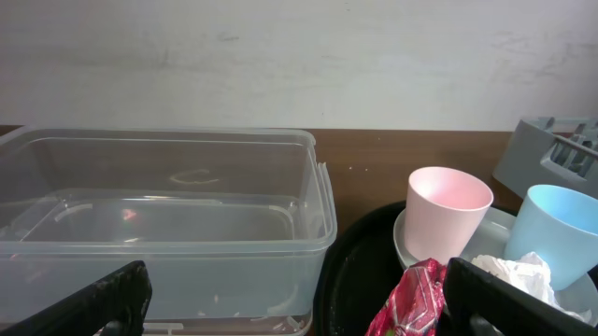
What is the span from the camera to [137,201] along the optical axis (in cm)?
38.1

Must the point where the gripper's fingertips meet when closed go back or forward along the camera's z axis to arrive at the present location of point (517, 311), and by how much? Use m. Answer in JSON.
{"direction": "back", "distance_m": 0.030}

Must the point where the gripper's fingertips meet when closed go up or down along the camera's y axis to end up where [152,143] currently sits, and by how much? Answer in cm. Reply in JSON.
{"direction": "up", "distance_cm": 6.3}

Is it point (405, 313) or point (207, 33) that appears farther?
point (207, 33)

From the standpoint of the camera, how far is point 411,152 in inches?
22.24

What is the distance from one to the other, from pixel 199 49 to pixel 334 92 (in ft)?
0.859

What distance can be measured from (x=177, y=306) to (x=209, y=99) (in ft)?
1.397

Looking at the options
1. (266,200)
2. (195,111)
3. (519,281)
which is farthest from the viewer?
(195,111)

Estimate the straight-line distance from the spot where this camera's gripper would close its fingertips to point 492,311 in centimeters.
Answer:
5.3

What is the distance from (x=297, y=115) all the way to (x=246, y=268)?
0.445 metres

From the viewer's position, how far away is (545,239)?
27.1 centimetres

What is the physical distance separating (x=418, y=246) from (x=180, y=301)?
230mm

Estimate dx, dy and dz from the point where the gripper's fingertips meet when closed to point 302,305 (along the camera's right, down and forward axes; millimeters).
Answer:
(3, 81, 159)

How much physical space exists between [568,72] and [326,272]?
716 mm

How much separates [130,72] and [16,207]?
30.8cm

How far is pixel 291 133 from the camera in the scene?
346 mm

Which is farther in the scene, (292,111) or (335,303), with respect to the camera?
(292,111)

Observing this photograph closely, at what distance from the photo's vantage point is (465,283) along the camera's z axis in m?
0.084

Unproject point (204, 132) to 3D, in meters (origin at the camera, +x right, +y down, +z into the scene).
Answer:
(-0.109, -0.042, 0.346)

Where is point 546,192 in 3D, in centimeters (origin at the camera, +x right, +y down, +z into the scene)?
(25.5, 2.5, 31.0)

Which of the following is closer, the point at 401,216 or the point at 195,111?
the point at 401,216

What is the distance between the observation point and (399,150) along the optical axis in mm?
569

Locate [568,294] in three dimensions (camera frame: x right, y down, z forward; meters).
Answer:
(0.261, 0.122, 0.291)

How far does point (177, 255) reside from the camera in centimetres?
19.7

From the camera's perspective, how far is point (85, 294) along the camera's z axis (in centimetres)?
7.0

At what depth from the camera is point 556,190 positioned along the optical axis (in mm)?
308

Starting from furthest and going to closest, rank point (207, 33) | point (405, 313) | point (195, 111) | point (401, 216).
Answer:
1. point (195, 111)
2. point (207, 33)
3. point (401, 216)
4. point (405, 313)
